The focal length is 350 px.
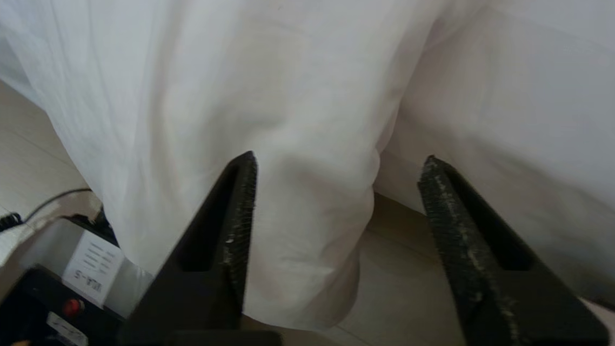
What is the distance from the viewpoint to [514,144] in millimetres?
175

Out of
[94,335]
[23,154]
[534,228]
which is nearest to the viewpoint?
[534,228]

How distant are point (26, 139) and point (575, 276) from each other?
1.331m

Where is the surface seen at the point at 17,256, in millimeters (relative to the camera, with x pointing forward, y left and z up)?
(654, 540, -156)

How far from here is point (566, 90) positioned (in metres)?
0.162

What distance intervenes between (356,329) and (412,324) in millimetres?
110

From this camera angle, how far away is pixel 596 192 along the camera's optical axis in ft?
0.539

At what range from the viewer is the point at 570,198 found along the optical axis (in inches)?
6.78

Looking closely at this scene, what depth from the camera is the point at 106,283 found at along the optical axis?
61.4cm

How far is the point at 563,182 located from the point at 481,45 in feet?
0.263

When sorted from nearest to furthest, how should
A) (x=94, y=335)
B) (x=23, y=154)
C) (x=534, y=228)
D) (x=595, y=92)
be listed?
(x=595, y=92)
(x=534, y=228)
(x=94, y=335)
(x=23, y=154)

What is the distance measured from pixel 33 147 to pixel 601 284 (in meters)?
1.303

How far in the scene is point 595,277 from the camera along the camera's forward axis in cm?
20.1

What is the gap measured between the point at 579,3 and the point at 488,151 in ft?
0.250

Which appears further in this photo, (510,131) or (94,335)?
(94,335)

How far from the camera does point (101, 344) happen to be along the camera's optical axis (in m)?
0.595

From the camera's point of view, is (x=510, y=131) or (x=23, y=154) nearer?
(x=510, y=131)

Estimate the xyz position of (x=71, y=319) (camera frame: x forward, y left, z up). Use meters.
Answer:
(0.616, 0.416, -0.259)

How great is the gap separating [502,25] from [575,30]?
31mm

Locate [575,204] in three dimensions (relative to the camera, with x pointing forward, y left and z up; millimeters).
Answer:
(172, -134, -16)

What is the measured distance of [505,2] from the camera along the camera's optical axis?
0.174m

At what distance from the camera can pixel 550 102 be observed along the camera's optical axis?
166 mm

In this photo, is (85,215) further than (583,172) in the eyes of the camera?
Yes
